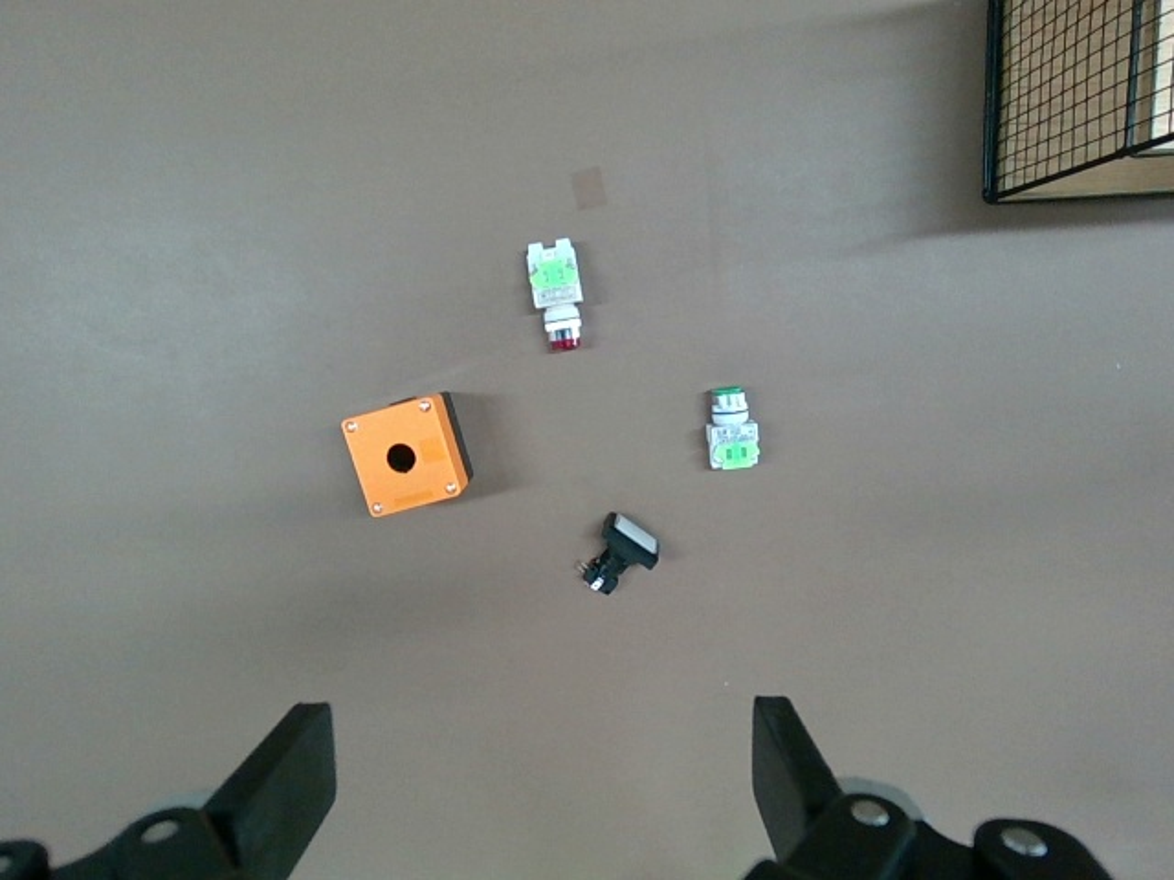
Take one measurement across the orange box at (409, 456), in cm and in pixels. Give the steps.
Real size: about 7.7 cm
Edge pixels: (393, 403), (423, 503)
Apparent size = sqrt((423 - 393)^2 + (503 - 403)^2) = 104 px
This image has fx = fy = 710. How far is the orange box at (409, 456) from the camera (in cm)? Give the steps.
Depth = focal length * real size / apparent size = 710 * 7.7 / 104 = 52.6 cm
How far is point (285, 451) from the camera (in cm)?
58.8
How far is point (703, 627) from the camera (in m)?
0.613
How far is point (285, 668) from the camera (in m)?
0.618
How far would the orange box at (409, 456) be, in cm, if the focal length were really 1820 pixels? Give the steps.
Depth = focal length * real size / apparent size = 1820 * 7.7 / 104 = 134.8 cm
